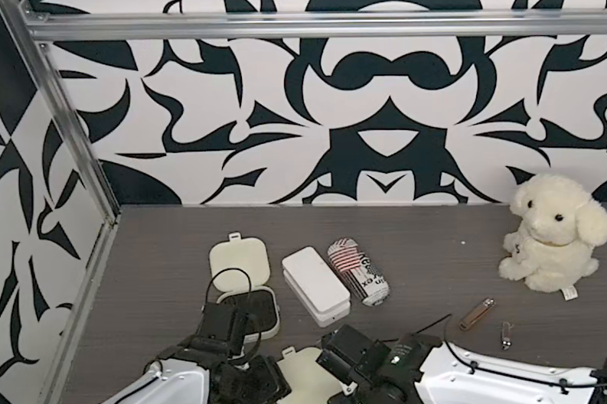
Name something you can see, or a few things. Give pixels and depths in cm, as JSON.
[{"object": "flag pattern can", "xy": [346, 255], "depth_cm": 110.3}, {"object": "cream case", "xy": [240, 264], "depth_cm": 111.3}, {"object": "white rectangular box", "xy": [305, 269], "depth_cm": 106.4}]
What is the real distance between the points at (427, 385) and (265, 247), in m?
0.60
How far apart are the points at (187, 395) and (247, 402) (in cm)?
20.3
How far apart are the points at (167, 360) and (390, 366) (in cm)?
25.2
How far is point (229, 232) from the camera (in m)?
1.12
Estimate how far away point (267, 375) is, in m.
0.83
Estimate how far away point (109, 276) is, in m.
1.13
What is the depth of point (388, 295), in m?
1.06
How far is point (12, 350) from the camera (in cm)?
94.4
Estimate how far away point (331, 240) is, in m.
1.13
